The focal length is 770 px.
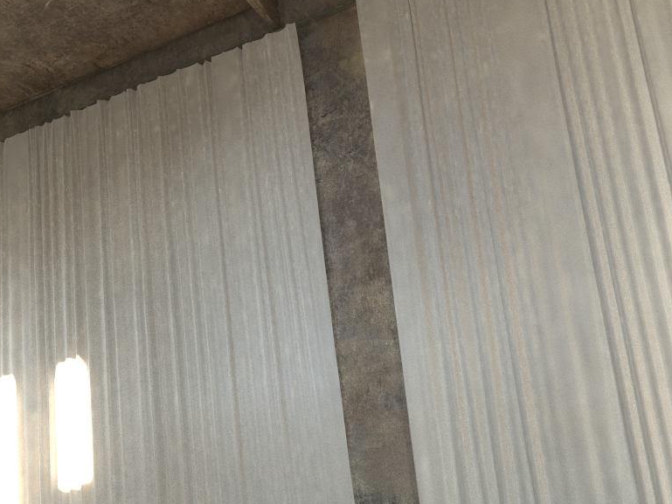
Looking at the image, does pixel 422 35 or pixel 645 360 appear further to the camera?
pixel 422 35

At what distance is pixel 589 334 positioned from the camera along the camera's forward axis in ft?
29.1

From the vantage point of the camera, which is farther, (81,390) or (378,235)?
(81,390)

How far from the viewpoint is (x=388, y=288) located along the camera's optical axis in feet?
33.9

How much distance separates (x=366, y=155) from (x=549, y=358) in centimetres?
394

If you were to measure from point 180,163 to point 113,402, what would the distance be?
3.80m

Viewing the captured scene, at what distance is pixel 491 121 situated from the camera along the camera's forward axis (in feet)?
33.7

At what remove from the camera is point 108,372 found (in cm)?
1167

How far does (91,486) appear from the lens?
445 inches

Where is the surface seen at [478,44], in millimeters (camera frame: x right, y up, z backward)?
(1901, 2726, -10699)

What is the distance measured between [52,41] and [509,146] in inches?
298

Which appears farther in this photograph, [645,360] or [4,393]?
[4,393]

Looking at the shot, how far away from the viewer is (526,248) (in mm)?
9526

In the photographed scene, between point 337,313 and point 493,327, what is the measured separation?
2223mm

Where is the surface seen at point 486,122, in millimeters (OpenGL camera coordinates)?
(1956, 1655, -10288)

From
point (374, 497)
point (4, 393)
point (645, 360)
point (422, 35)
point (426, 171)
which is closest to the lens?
point (645, 360)

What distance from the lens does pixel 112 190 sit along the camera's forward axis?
12.7 metres

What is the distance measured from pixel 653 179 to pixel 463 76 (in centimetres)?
293

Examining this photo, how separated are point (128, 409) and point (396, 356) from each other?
4.24 meters

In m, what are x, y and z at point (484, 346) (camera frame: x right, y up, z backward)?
(1.82, -1.15, -9.32)

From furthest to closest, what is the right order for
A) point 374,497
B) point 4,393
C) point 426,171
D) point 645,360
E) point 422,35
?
point 4,393
point 422,35
point 426,171
point 374,497
point 645,360

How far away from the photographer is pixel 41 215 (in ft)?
43.6

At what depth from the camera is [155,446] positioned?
1088 centimetres
